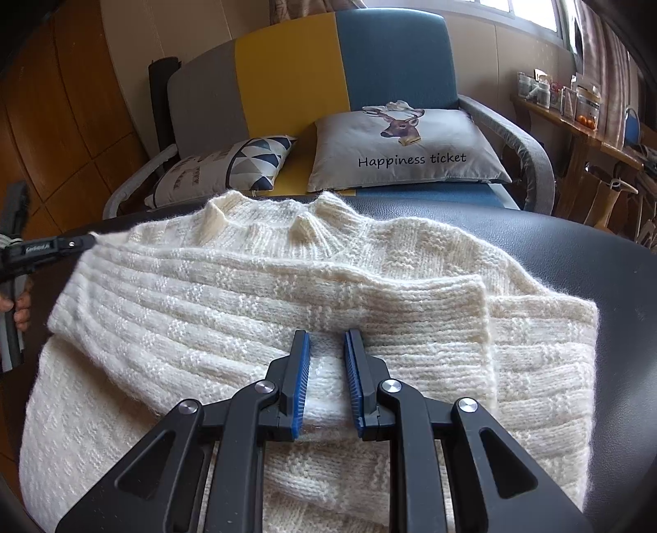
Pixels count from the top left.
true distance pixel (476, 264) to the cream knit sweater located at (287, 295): 11.8 cm.
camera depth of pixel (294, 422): 6.7 cm.
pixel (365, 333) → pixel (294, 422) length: 6.1 cm.
